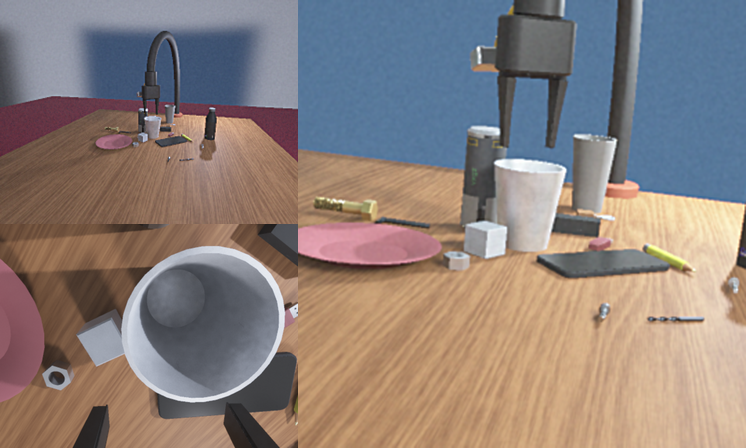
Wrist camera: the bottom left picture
Vertical direction from the tool axis to the cup seen at (203, 323) in wrist view ... Up.
the block seen at (103, 337) or the phone seen at (252, 396) closer to end-of-arm tool ... The block.
sideways offset of the cup seen at (203, 323) from fingertips ... Right: 4.4 cm.
the nut seen at (55, 379) offset left or right of the fingertips ... Left: 10.6 cm.
